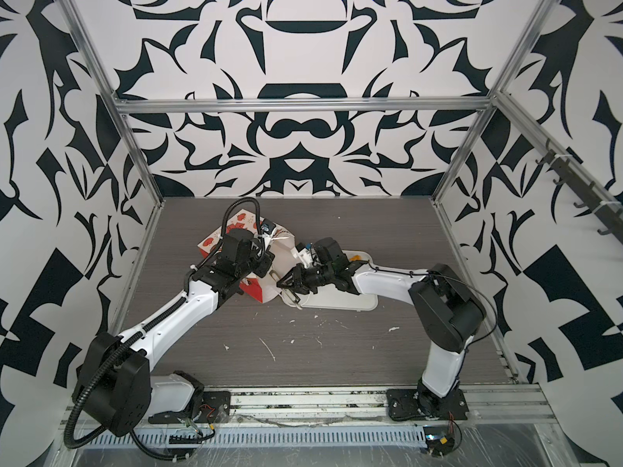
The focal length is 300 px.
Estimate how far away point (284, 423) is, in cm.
73.2
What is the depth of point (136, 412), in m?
0.441
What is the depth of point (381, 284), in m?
0.620
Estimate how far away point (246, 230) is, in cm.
66.8
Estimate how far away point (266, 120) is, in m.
1.015
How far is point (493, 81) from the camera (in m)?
0.917
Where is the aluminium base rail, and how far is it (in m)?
(523, 405), 0.767 m
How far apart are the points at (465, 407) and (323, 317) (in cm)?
41.3
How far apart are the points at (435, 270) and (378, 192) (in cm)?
76.6
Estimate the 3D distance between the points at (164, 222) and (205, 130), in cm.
41.6
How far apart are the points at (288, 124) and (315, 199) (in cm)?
35.5
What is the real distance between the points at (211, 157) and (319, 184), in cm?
44.2
